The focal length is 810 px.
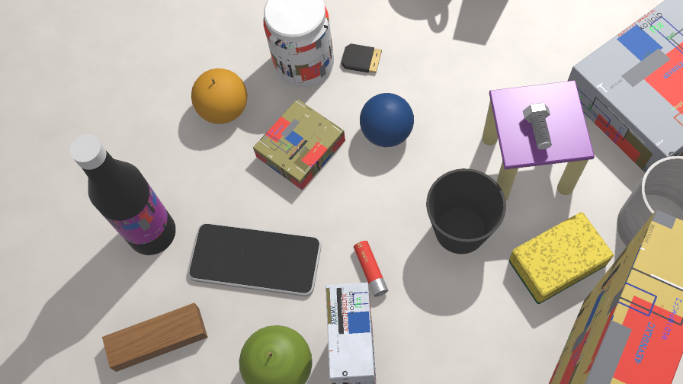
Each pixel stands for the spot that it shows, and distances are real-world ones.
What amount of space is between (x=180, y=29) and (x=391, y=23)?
28.8 cm

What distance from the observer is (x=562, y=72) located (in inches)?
40.96

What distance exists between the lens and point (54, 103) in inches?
42.06

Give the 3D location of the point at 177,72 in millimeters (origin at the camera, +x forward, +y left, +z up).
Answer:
(1076, 219, 160)

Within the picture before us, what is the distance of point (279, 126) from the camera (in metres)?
1.001

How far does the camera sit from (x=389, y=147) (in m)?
1.013

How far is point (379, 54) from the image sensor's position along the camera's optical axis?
3.477ft

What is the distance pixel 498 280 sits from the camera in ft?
3.073

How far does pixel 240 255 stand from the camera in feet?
3.147

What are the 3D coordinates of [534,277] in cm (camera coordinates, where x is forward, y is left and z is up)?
(89.6, -21.4, -9.5)

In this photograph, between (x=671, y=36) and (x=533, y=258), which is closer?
(x=533, y=258)

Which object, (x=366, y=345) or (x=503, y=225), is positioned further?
(x=503, y=225)

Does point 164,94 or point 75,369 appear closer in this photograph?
point 75,369

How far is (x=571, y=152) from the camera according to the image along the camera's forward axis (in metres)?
0.881

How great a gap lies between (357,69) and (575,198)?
1.052 feet

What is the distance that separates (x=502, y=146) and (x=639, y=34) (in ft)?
0.826

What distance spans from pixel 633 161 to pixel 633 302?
1.282 ft

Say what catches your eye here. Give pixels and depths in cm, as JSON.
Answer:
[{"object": "jar", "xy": [299, 40], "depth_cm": 95.6}, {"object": "plug", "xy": [360, 58], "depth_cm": 105.6}, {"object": "bolt", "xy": [539, 123], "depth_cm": 87.6}, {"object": "ball", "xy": [386, 120], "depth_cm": 95.7}]
